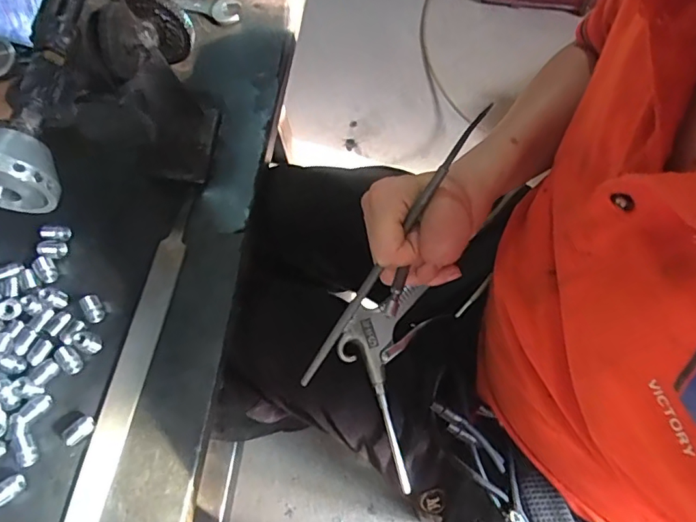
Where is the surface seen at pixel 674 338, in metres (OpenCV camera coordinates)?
(0.136, 0.032, 0.210)

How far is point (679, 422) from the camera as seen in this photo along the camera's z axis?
0.216 metres

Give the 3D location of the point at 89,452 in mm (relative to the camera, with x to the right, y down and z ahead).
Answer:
(-193, 143, 375)

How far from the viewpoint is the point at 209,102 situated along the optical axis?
0.498 meters

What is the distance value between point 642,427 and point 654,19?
17.9 centimetres

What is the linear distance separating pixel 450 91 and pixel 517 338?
3.407 ft

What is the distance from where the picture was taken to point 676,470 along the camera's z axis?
0.723 feet

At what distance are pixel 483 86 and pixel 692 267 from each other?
1.162 metres

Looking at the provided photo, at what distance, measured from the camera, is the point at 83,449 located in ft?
1.235

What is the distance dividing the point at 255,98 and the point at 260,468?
67.3 cm

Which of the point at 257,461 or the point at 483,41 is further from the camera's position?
the point at 483,41

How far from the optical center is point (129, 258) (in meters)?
0.438

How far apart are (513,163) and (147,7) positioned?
0.299 metres

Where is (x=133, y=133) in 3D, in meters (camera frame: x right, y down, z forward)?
(-0.162, -0.096, 0.379)

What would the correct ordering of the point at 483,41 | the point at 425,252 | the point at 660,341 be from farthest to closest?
the point at 483,41 → the point at 425,252 → the point at 660,341

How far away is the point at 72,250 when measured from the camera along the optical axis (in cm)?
44.5

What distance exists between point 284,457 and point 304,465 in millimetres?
39

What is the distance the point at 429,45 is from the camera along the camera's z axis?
51.40 inches

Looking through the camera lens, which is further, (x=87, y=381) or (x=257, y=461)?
(x=257, y=461)

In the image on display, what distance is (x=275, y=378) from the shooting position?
19.40 inches

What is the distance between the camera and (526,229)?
0.374 m

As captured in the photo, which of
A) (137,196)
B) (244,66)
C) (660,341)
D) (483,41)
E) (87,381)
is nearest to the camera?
(660,341)

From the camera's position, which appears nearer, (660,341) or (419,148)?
(660,341)
